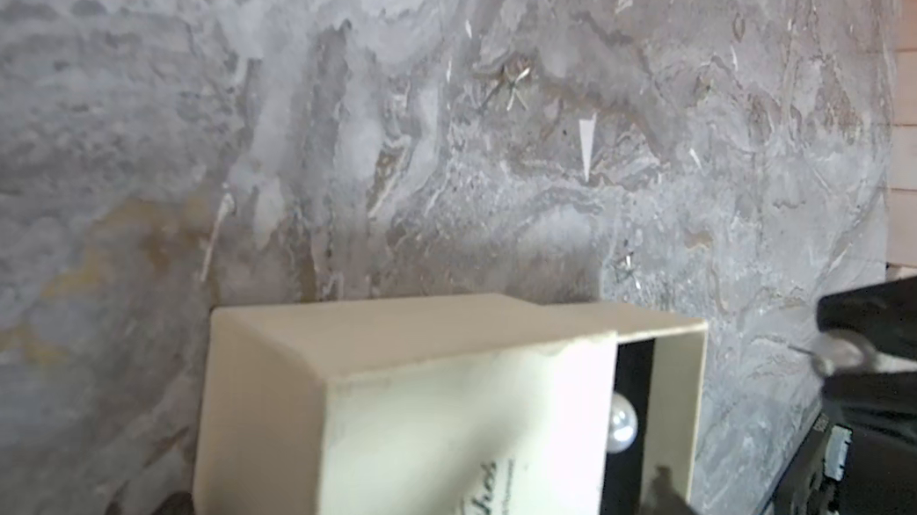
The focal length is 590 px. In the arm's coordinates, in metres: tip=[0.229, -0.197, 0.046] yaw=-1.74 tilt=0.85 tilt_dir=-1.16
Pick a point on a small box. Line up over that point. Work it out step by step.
Small box: pixel (402, 467)
Where the gripper would land: (419, 509)
Gap right in the picture ≈ -0.009 m
Gap up in the picture ≈ 0.012 m
Picture right, in the arm's axes = (cos(yaw), sin(yaw)) = (cos(-1.74), sin(-1.74)) = (-0.168, -0.986)
Picture up, in the arm's axes = (-sin(yaw), cos(yaw)) = (0.986, -0.168)
Move = gap right * picture right + gap up * picture up = -0.009 * (-0.168, -0.986) + 0.012 * (0.986, -0.168) = (0.013, 0.007) m
Target = tip + move = (0.229, -0.197) + (0.013, 0.007) = (0.242, -0.190) m
Length of the move = sqrt(0.013^2 + 0.007^2) = 0.015 m
Lined up already (within 0.02 m)? 0.015 < 0.02, so yes
